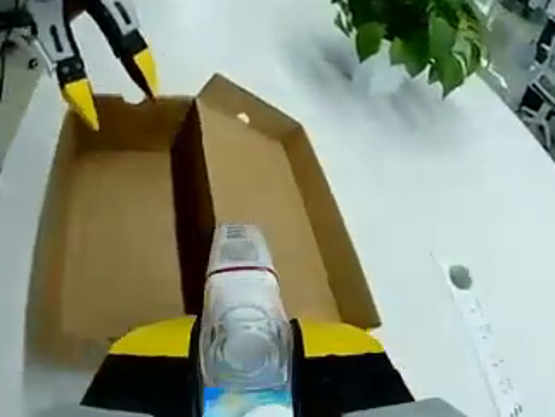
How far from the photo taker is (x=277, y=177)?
447 millimetres

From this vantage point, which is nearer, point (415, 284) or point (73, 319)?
point (73, 319)

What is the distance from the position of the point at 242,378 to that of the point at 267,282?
0.040 meters

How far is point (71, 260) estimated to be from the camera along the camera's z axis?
337mm

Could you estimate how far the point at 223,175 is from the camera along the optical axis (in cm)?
36.4

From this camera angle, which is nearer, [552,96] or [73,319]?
[73,319]

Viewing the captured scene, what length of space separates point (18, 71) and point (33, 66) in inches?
4.21

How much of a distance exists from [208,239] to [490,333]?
38.4 cm

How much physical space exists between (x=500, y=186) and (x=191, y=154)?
0.586 metres

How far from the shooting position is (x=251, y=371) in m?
0.098

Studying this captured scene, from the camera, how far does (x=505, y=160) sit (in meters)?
0.697

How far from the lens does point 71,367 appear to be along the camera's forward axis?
268 millimetres

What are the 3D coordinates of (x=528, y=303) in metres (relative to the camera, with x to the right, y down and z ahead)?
(0.387, 0.160, 0.453)

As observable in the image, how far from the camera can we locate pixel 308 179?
0.460 meters

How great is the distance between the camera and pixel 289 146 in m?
0.500

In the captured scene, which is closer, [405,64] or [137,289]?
[137,289]

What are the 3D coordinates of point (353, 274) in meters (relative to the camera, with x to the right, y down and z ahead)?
(0.081, 0.071, 0.378)
